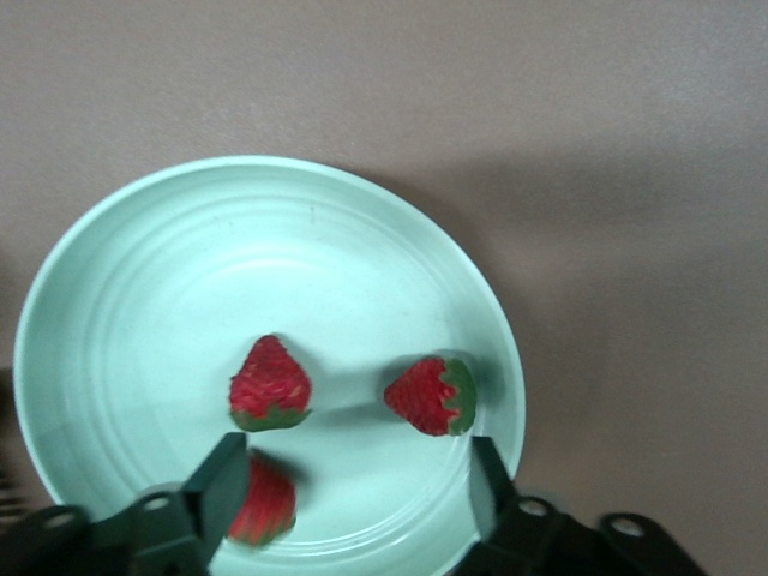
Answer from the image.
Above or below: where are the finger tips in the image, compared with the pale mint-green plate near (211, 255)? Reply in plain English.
In the image, the finger tips are below the pale mint-green plate near (211, 255).
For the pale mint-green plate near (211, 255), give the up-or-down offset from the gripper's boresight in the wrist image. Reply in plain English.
Just 7.5 cm up.
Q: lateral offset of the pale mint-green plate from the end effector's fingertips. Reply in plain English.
About 6.0 cm to the left.
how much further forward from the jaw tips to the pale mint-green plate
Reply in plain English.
Around 2.8 cm to go.
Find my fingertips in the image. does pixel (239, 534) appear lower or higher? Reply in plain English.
Pixel (239, 534) is lower in the image.
